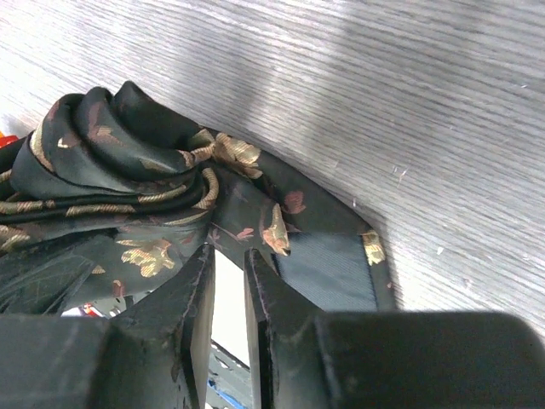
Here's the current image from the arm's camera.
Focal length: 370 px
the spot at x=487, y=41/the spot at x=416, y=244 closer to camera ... the spot at x=487, y=41
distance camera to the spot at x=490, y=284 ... 5 inches
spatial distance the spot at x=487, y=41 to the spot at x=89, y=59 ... 7 inches
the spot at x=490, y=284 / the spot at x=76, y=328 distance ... 6 inches
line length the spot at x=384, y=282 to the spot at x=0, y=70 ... 11 inches
